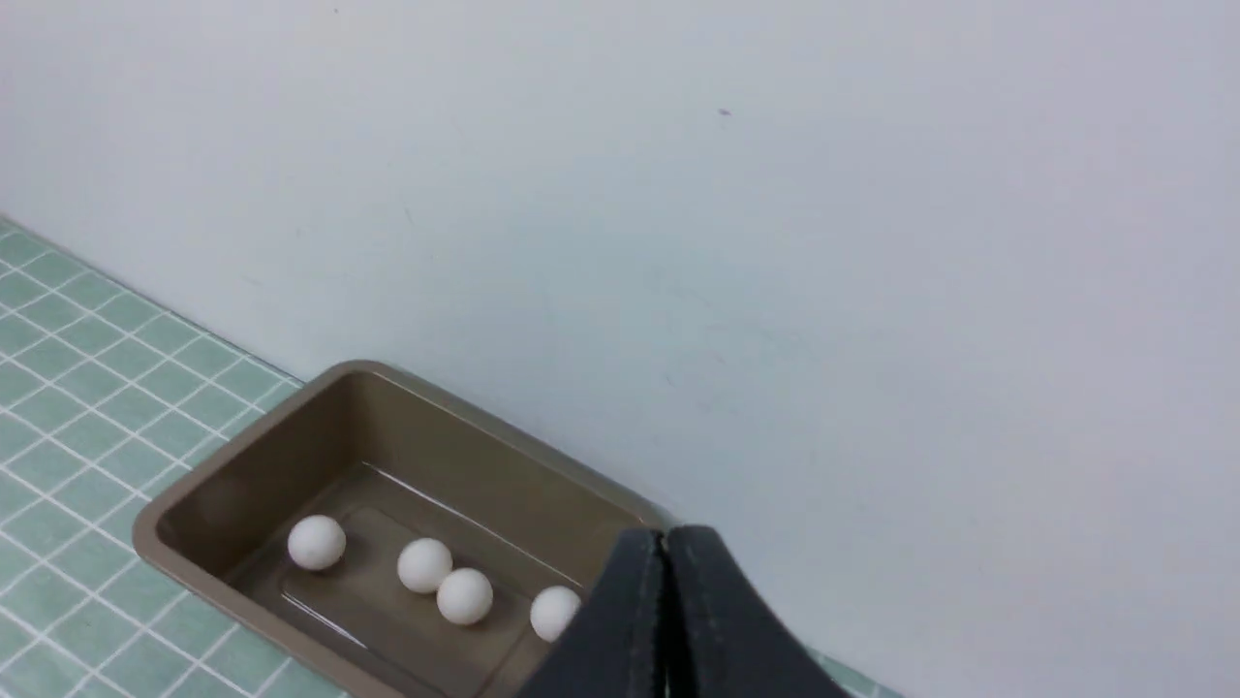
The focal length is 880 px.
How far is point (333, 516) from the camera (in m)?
0.702
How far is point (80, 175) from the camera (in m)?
0.780
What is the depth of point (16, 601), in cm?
59.6
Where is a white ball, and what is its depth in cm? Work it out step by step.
Pixel: (316, 536)
Opposite edges: (296, 523), (334, 561)
Apparent span = sqrt((334 - 296)^2 + (561 - 523)^2) = 54 px
Actual span ≈ 3.9 cm
Distance = focal length * actual span / apparent span = 880 * 3.9 / 54 = 63.6 cm
